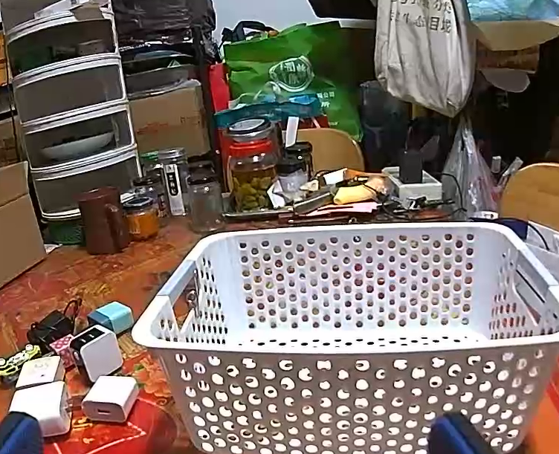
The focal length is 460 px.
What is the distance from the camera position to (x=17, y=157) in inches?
51.25

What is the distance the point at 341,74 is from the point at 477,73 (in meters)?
0.459

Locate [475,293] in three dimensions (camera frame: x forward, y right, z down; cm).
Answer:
(45.3, 21.0, 6.5)

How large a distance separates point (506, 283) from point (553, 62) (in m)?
1.111

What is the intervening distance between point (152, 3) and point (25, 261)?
889 mm

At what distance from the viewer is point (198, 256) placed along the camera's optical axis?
17.07 inches

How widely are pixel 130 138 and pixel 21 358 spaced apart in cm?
62.2

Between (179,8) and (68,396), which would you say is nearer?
(68,396)

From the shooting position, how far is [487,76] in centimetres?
104.7

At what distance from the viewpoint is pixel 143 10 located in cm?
124.9

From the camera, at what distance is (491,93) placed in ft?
3.764

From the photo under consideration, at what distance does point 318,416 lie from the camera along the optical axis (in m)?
0.289

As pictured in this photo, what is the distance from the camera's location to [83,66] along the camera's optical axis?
826 millimetres

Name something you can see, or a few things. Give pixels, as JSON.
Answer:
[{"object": "basket", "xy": [351, 336]}]

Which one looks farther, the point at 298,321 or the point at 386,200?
the point at 386,200

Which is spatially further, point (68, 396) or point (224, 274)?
point (224, 274)

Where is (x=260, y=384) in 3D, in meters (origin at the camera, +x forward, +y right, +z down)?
(0.284, -0.011, 0.102)

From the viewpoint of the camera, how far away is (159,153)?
954 mm
